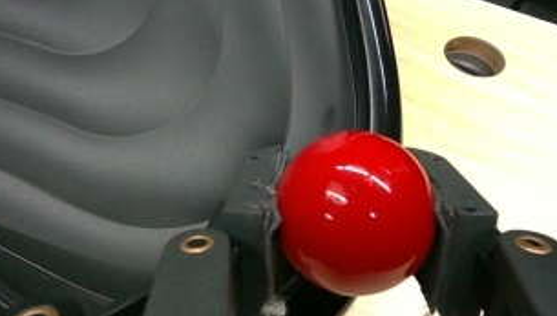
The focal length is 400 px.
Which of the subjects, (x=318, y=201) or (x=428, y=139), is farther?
(x=428, y=139)

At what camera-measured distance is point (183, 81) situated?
0.623 ft

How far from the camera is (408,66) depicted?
0.305m

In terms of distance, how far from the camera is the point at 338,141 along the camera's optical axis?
88mm

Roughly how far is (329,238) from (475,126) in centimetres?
23.4

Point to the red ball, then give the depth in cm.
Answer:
(351, 212), 7.7 cm

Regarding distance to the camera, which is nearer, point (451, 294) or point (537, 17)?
point (451, 294)

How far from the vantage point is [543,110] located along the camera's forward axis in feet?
0.914

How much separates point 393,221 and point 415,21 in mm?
310

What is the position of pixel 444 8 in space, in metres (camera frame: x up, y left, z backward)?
(0.137, -0.153, -0.351)

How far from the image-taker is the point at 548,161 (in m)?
0.252

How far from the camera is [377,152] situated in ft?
0.276

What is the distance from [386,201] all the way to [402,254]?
1.1 centimetres

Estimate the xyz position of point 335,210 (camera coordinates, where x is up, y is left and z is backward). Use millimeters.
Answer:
(-11, -11, -78)

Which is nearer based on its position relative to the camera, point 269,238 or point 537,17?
point 269,238

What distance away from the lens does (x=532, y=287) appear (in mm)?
58

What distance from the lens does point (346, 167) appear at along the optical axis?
0.268 feet

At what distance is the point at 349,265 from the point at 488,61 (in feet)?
1.038
